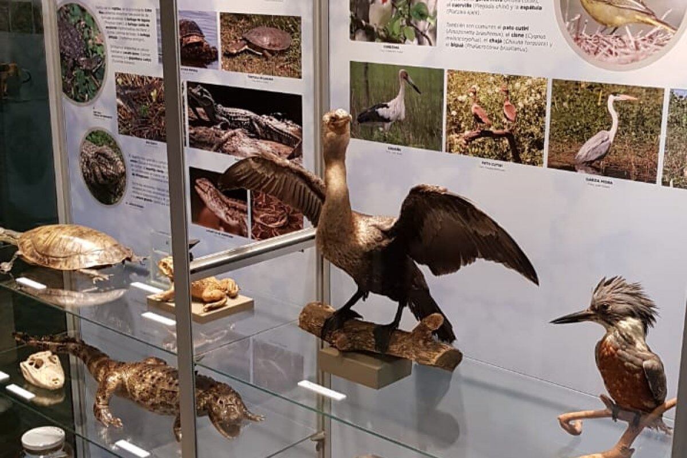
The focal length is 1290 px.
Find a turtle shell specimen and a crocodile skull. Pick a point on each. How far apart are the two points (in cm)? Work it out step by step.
Turtle shell specimen: at (71, 248), depth ≈ 302.6 cm
Crocodile skull: at (43, 371), depth ≈ 315.4 cm
Gap across the image ≈ 31.7 cm
Depth gap = 315.4 - 302.6 = 12.8 cm
Total distance = √(gap across the image² + depth gap²) = √(31.7² + 12.8²) = 34.2 cm
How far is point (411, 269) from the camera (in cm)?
235.1
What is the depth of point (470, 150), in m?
2.387
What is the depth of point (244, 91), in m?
2.670
